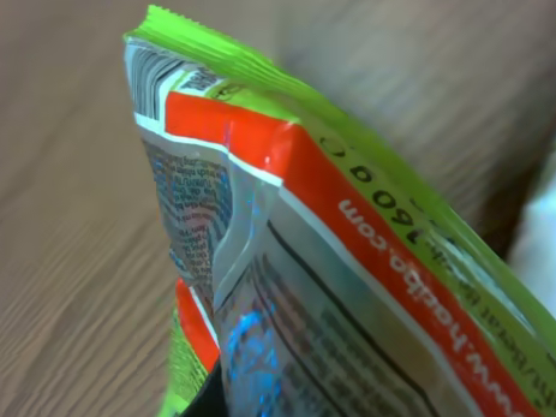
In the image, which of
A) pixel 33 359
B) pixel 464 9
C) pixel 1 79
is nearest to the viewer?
pixel 464 9

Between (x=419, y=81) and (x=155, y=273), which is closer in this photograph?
(x=419, y=81)

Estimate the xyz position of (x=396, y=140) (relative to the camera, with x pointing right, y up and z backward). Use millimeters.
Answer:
(60, 34, -197)

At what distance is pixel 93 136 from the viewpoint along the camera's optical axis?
0.819 ft

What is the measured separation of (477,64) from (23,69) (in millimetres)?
280

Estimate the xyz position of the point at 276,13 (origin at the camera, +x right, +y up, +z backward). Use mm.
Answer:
(-1, 103, -205)

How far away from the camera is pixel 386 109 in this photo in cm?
19.6

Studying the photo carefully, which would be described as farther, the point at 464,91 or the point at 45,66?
the point at 45,66

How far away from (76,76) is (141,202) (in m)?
0.093

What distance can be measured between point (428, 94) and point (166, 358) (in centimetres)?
22.4

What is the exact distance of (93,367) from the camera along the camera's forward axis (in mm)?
276

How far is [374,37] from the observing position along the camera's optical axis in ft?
0.634

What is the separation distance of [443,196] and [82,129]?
22.3 cm

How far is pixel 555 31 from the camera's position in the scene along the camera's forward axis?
172 millimetres

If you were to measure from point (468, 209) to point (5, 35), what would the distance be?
0.313 metres

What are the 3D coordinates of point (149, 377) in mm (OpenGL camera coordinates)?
(-87, -115, -262)

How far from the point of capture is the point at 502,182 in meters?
0.186

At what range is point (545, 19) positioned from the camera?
17.2cm

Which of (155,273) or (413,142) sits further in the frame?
(155,273)

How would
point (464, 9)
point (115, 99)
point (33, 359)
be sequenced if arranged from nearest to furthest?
point (464, 9), point (115, 99), point (33, 359)

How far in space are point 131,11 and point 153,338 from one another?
0.679 ft

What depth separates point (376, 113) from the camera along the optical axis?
0.649 feet

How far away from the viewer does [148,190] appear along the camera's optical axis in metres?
0.243
